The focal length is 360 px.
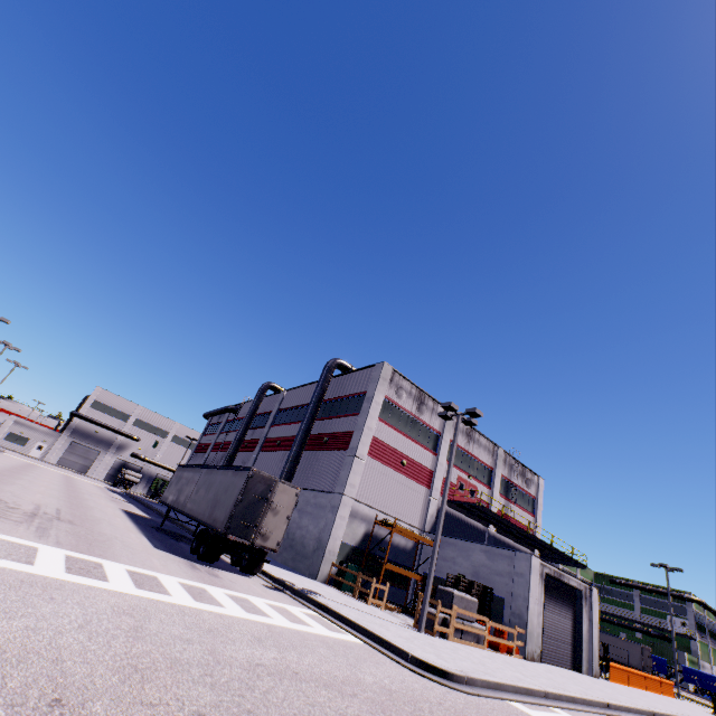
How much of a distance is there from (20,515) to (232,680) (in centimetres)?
1076

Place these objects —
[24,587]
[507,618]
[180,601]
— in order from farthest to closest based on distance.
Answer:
[507,618] → [180,601] → [24,587]

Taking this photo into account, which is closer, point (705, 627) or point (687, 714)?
point (687, 714)

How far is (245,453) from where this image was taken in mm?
38875

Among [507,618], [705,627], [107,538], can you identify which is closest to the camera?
[107,538]

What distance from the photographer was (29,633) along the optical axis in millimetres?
4438

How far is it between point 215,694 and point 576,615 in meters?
27.1

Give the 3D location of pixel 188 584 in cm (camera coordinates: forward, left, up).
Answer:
(998, 473, -632)

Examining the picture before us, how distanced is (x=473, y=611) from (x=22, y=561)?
17328 millimetres

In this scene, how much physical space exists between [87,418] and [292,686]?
79.1 metres

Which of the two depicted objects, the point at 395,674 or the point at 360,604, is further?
the point at 360,604

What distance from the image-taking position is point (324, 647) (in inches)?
337

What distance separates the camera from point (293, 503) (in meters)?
16.5

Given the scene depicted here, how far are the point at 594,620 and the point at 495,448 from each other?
14.2 m

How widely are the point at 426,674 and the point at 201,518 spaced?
12.3 meters

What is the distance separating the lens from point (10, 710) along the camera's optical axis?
3080mm

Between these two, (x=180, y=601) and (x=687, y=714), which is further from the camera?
(x=687, y=714)

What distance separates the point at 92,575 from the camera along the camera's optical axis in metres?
7.69

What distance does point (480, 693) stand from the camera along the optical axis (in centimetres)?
913

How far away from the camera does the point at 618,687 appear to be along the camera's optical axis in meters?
21.1

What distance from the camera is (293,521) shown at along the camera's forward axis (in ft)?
83.3

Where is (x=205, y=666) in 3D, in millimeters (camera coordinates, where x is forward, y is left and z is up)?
(5273, 2249, -4540)

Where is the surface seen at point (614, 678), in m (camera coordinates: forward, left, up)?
(23.42, -16.80, -20.97)
